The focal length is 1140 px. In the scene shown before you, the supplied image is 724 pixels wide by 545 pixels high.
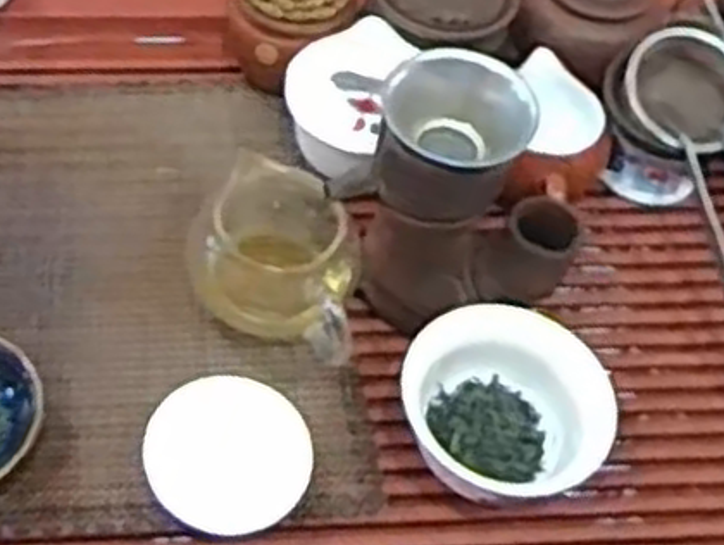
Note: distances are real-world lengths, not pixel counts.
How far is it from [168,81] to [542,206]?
10.14 inches

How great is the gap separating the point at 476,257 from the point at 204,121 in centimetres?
19.4

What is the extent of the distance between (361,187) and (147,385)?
14.8cm

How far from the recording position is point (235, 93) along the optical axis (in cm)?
68.9

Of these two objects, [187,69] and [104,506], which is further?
[187,69]

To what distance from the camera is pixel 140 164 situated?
0.66 m

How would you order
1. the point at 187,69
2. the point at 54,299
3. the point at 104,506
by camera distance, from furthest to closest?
the point at 187,69
the point at 54,299
the point at 104,506

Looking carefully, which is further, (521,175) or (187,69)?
(187,69)

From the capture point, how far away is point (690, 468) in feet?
1.97

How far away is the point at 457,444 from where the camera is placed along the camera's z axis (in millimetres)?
556

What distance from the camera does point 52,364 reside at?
1.861 ft

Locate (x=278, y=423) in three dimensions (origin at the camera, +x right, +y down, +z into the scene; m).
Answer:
(-0.040, 0.070, 0.541)

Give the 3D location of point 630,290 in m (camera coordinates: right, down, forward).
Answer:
(0.145, 0.009, 0.650)

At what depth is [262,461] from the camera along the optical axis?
0.53 m

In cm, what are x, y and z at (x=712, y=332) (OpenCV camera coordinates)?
(18.5, 3.0, 64.2)

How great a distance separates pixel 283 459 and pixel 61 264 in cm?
17.3

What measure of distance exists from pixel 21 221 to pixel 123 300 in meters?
0.08

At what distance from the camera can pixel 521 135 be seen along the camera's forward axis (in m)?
0.52

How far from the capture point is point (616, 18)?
68.3 centimetres

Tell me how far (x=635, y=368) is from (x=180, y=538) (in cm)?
25.7

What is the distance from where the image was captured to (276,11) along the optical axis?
633mm

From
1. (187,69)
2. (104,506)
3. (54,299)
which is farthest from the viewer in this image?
(187,69)

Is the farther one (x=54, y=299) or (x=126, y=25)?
(x=126, y=25)
